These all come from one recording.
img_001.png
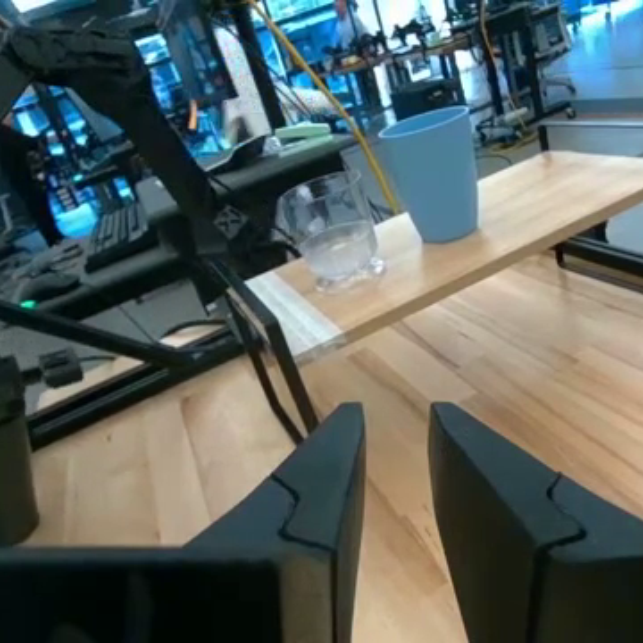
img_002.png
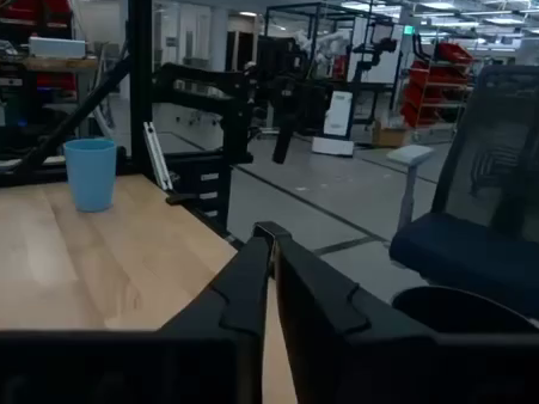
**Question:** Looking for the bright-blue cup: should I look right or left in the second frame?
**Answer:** left

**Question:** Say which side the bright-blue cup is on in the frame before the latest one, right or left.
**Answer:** right

